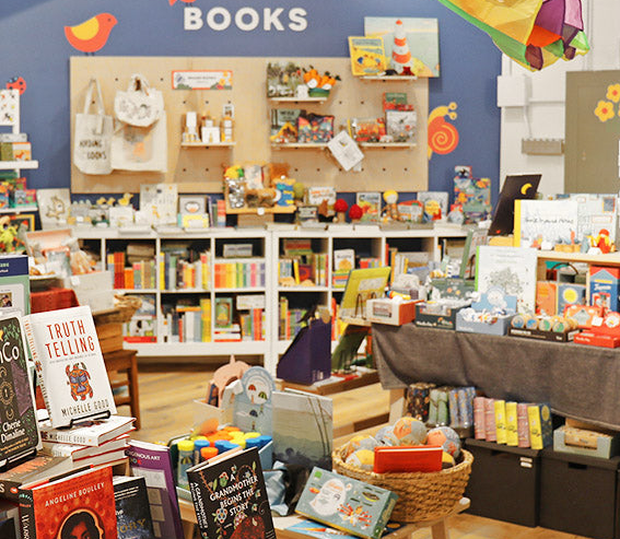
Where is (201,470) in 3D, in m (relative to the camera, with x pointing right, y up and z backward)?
(-0.23, -0.42, -2.29)

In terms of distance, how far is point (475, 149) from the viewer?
9697mm

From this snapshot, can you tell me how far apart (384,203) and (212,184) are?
4.83 feet

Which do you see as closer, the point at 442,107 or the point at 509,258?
the point at 509,258

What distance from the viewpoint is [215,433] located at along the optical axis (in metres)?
3.23

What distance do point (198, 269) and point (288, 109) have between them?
1.58 meters

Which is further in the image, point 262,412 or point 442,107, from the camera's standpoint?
point 442,107

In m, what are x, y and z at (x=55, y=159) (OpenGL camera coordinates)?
(-2.08, 0.90, -9.09)

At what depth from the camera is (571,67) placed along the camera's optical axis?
9.51 m

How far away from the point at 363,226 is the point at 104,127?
227 cm

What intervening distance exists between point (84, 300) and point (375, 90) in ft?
12.4

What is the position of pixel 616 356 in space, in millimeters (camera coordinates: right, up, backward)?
(1390, -398, -5030)

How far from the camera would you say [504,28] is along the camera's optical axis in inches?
169

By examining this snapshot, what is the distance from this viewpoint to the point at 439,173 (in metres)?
9.66

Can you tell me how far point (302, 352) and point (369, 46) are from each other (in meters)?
5.09

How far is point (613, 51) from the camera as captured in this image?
916 centimetres

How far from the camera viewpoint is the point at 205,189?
30.8ft

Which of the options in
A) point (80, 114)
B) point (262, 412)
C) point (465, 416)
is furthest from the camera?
point (80, 114)

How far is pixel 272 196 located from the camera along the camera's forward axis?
9190 millimetres

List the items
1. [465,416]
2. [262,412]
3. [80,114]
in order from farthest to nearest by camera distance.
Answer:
1. [80,114]
2. [465,416]
3. [262,412]

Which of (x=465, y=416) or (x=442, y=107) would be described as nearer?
(x=465, y=416)

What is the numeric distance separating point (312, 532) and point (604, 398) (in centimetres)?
242

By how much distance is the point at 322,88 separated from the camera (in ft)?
30.5
